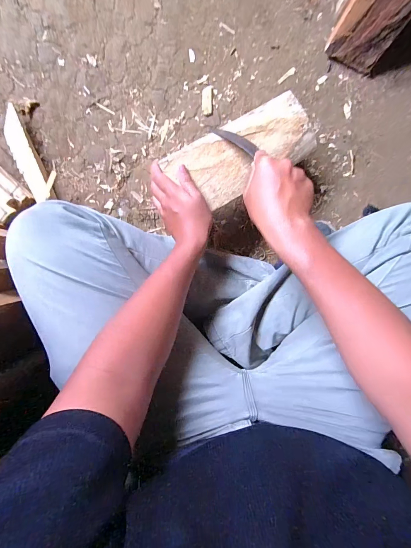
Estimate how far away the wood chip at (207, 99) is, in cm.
61.4
